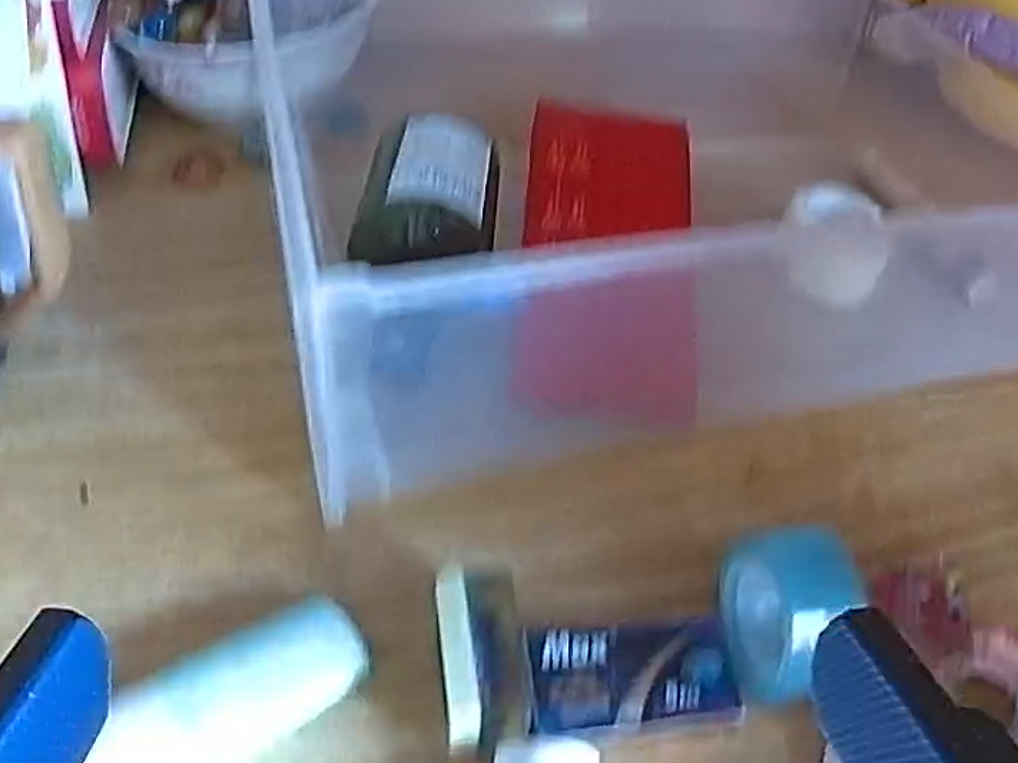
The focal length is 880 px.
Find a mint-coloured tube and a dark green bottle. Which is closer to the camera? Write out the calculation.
Mint-coloured tube: at (234, 693), depth ≈ 17.3 cm
Dark green bottle: at (427, 183), depth ≈ 24.1 cm
Depths: 17.3 < 24.1
Closer to the camera: mint-coloured tube
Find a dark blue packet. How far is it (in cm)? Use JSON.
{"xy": [626, 677], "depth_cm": 18.5}
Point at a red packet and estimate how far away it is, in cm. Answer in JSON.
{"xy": [606, 168], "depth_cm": 29.0}
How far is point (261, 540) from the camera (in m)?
0.21
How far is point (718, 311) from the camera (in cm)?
20.1
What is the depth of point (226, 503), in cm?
22.3
